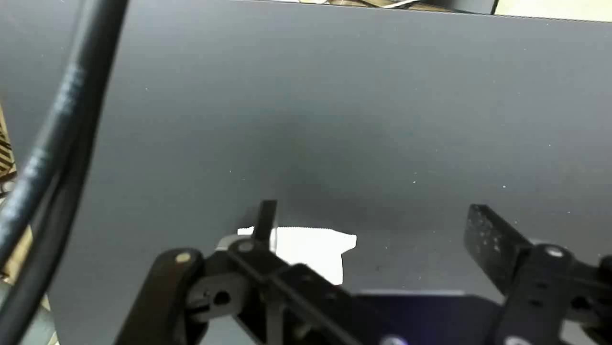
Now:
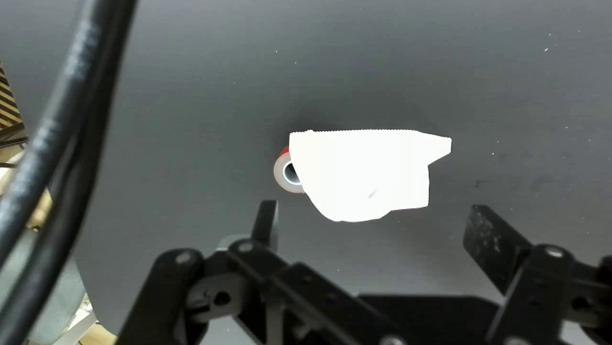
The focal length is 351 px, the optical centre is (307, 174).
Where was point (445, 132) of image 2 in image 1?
[351, 232]
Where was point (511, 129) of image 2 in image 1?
[397, 232]
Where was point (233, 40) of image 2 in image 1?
[198, 162]
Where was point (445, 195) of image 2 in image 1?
[355, 276]
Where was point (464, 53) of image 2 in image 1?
[360, 181]
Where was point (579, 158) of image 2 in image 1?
[445, 253]
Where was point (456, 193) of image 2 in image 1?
[363, 275]
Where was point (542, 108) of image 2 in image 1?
[416, 219]
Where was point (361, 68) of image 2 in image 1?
[290, 186]
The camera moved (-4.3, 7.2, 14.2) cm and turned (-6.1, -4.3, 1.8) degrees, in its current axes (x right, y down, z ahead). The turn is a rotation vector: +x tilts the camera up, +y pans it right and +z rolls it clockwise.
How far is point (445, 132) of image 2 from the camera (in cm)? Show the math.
Match in image 1: (351, 232)
Lens distortion: small
With the camera's turn undone = (351, 232) rotated by (6.1, 4.3, -1.8) degrees = (379, 193)
Disparity in x = 379 - 445 = -66 px
Pixels from centre = 379 - 307 = 72 px
Depth = (focal length * move right - pixels from centre * move ahead) / disparity = (351 * (-4.3) - 72 * 14.2) / (-66) = (-1509.3 - 1022.4) / (-66) = -2531.7 / (-66) = 38.4 cm
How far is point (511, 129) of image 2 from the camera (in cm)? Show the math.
Match in image 1: (397, 232)
Lens distortion: small
With the camera's turn undone = (397, 232) rotated by (6.1, 4.3, -1.8) degrees = (426, 192)
Disparity in x = 426 - 511 = -85 px
Pixels from centre = 426 - 307 = 119 px
Depth = (focal length * move right - pixels from centre * move ahead) / disparity = (351 * (-4.3) - 119 * 14.2) / (-85) = (-1509.3 - 1689.8) / (-85) = -3199.1 / (-85) = 37.6 cm
